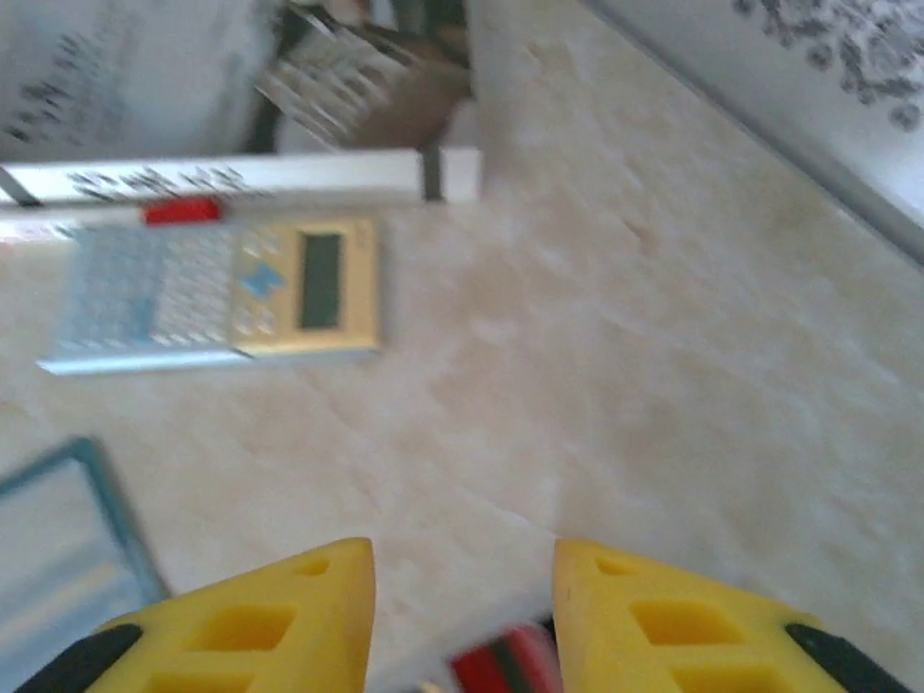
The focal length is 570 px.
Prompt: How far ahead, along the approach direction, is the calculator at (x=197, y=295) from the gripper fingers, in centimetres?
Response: About 20.2 cm.

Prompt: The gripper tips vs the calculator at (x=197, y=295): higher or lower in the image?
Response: Lower.

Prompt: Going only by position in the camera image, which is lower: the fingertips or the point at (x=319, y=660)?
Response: The point at (x=319, y=660).

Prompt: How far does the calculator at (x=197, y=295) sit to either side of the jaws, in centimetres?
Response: Left by 13.4 cm.

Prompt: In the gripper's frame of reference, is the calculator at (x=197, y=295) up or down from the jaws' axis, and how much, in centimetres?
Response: Down by 2.6 cm.

